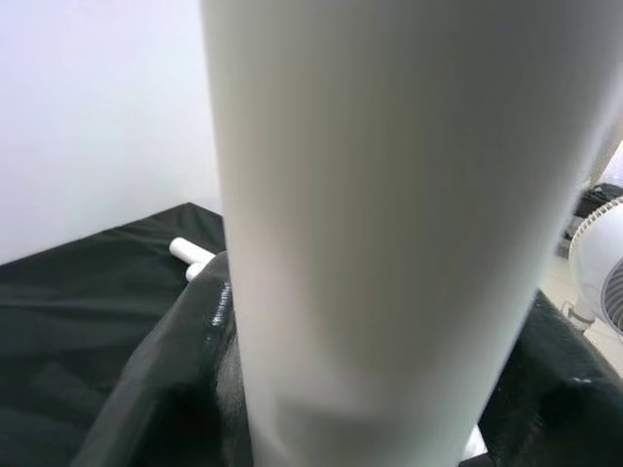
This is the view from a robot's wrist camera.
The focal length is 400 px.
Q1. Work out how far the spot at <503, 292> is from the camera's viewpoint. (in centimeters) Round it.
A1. It's 6 cm away.

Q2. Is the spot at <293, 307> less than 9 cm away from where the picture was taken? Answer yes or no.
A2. yes

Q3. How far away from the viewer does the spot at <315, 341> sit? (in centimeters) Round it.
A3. Close to 6 cm.

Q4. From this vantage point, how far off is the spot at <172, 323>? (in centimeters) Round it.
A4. Estimated at 6 cm.

